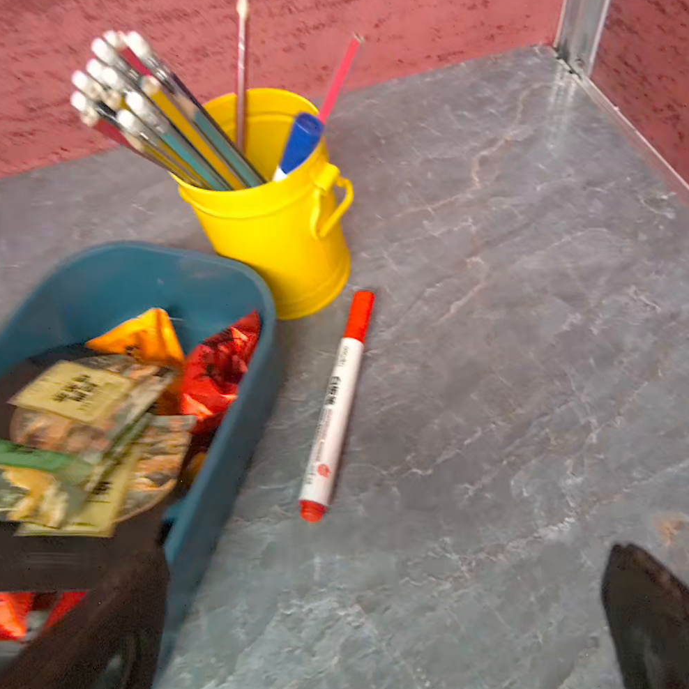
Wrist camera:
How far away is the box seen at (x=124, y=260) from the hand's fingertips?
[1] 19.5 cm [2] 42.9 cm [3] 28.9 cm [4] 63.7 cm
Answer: 3
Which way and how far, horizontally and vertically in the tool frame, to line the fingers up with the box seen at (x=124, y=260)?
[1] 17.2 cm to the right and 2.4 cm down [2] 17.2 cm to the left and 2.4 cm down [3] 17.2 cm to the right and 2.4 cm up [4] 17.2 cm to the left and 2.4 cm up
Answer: 2
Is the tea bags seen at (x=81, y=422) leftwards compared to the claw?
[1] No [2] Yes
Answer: 2
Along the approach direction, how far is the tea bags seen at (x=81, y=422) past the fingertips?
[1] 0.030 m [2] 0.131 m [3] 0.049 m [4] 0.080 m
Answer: 2
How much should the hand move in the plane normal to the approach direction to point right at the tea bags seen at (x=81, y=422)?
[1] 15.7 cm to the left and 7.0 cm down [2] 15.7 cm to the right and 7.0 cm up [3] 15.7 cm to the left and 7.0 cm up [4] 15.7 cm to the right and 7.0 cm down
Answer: 1
